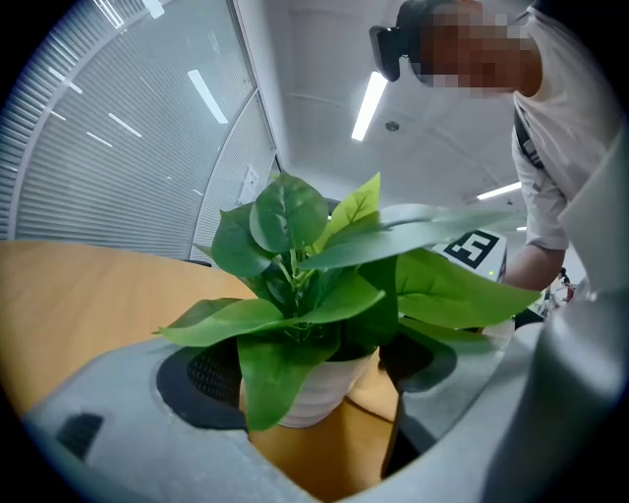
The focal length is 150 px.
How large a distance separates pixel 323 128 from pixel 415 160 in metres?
1.956

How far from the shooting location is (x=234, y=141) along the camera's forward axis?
1.139 metres

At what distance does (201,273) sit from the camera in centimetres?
43.1

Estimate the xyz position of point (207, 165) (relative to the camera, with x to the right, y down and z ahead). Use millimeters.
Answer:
(-850, -664, 932)

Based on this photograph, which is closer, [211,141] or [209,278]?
[209,278]

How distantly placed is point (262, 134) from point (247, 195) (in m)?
0.875

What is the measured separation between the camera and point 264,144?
179.5 centimetres

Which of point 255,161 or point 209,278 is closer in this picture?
point 209,278

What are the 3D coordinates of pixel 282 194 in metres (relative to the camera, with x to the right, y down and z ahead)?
(-0.027, -0.046, 0.118)

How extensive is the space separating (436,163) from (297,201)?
3620mm

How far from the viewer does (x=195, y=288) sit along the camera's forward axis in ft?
1.032

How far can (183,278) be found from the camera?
1.111 ft

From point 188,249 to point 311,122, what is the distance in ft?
9.864

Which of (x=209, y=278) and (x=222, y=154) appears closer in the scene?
(x=209, y=278)

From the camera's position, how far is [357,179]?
10.804 feet

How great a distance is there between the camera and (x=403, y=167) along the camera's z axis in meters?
2.814

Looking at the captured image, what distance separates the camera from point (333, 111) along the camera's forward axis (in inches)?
79.41
